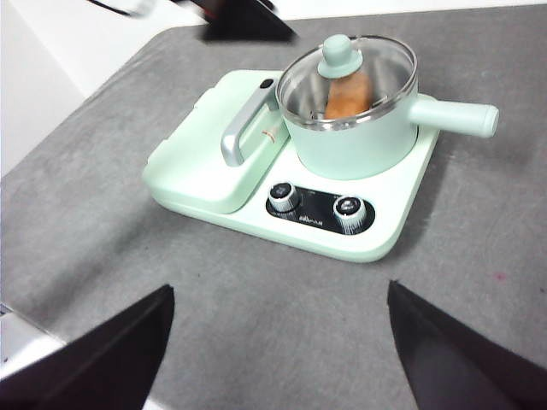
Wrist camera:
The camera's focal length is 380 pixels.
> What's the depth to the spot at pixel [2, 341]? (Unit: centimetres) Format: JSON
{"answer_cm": 53.0}
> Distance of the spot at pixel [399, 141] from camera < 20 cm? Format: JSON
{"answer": false}
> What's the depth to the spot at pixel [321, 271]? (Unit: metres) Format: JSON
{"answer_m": 0.452}
